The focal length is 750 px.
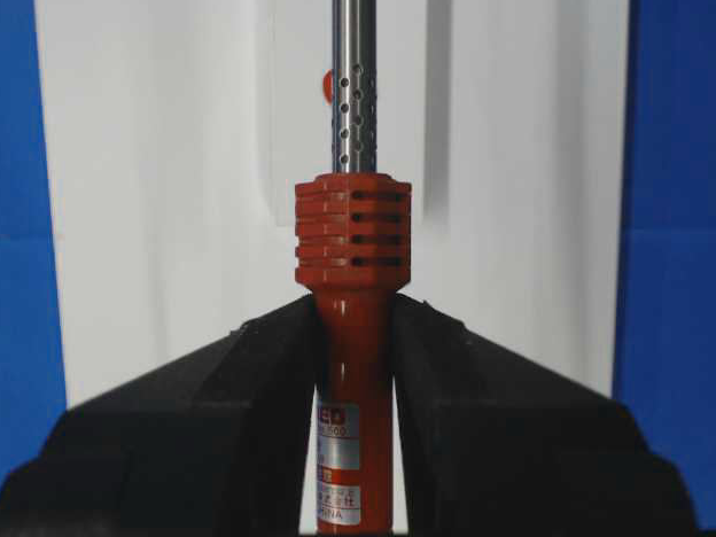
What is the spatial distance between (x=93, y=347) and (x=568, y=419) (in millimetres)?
249

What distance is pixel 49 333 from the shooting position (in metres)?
0.292

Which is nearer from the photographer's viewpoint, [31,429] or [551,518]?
[551,518]

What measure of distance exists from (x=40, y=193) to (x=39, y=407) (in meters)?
0.085

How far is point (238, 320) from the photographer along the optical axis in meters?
0.296

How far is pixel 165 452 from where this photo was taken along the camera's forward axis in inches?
2.86

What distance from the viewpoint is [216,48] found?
0.281 m

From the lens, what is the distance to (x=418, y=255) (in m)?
0.299

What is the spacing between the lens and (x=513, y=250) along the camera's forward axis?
302 mm

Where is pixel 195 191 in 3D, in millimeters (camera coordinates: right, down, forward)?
(-62, -30, 287)

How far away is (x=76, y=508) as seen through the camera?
6.6 cm

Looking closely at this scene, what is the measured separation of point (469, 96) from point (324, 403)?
17.6 centimetres

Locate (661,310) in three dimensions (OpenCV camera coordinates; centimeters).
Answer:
(12.6, 1.7, 31.1)

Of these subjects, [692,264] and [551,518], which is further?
[692,264]

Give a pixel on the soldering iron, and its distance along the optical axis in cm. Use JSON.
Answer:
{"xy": [353, 236], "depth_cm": 14.6}

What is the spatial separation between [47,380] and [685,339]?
0.262m

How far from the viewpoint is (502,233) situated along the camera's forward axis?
0.300 meters

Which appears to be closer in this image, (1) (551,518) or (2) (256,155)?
(1) (551,518)
